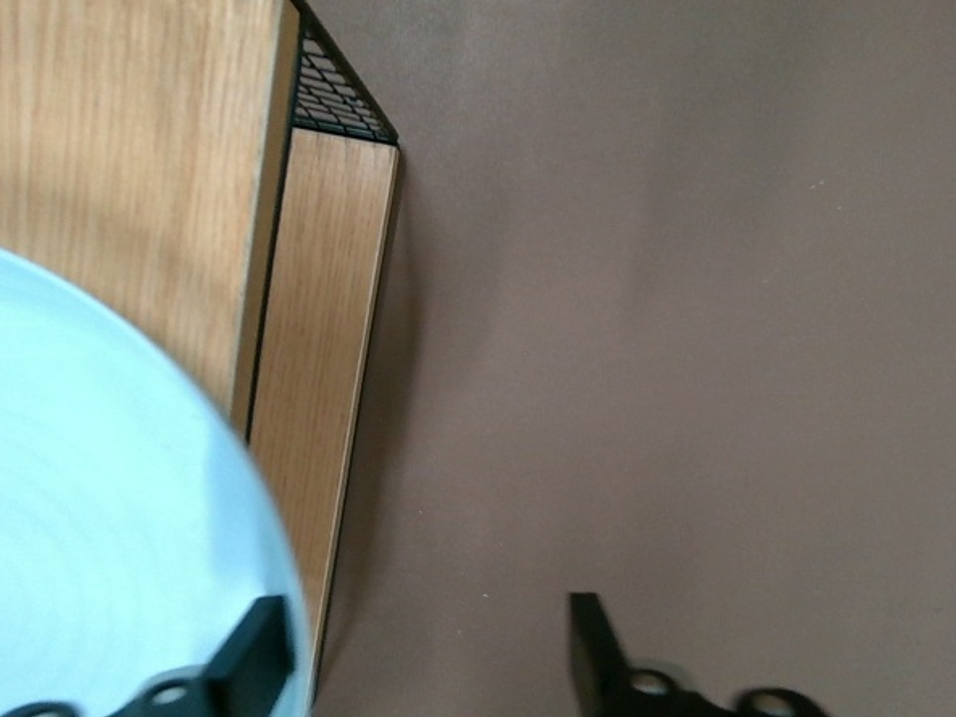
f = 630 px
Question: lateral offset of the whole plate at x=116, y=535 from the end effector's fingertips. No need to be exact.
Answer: 8 centimeters to the left.

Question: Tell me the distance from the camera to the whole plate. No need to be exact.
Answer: 15 centimeters.

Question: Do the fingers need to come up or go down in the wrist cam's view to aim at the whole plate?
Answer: Up.

